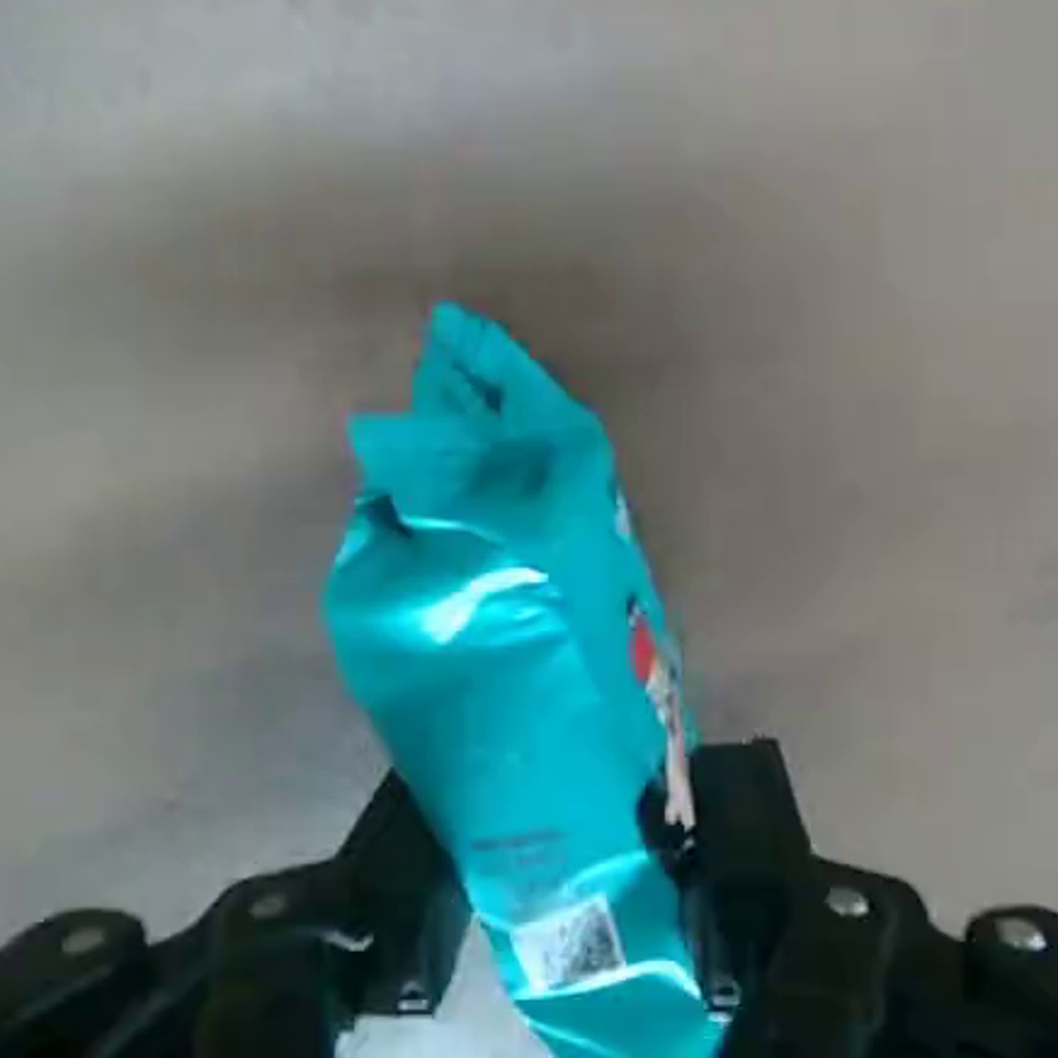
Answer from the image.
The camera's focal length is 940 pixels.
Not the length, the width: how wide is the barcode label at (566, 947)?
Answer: 1.3 centimetres, roughly.
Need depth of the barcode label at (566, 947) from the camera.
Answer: Its depth is about 11.3 centimetres.
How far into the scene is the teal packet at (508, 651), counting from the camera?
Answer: About 9.9 centimetres from the camera.
